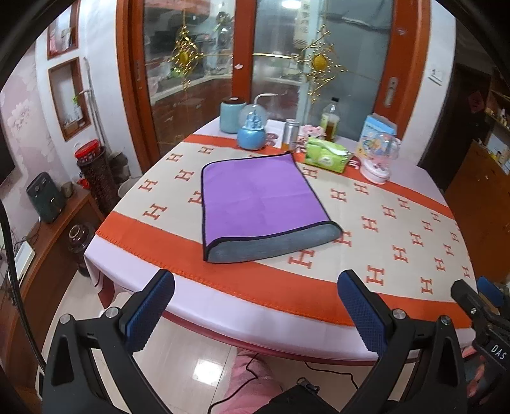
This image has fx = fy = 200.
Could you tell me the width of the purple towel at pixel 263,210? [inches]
Approximately 11.3 in
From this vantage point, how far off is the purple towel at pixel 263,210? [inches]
Approximately 17.6 in
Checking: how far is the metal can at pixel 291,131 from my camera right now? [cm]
Approximately 59.5 cm
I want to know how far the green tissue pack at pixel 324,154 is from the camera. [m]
Approximately 0.560 m
